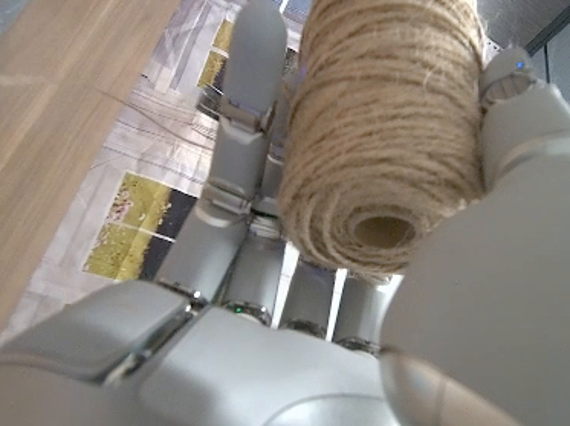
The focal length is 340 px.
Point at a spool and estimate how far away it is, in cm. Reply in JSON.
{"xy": [388, 101], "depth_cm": 8.2}
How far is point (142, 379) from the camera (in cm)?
5.8
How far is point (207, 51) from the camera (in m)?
0.633
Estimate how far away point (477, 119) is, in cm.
9.0
